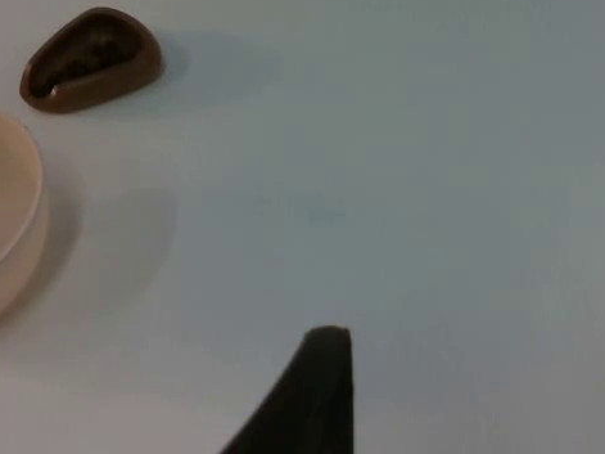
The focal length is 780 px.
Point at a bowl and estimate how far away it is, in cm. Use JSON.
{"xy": [1, 224], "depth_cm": 46.9}
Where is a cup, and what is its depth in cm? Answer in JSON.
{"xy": [93, 62], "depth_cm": 52.9}
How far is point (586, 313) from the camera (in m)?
0.426
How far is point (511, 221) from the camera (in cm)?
46.6
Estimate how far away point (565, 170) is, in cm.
49.2
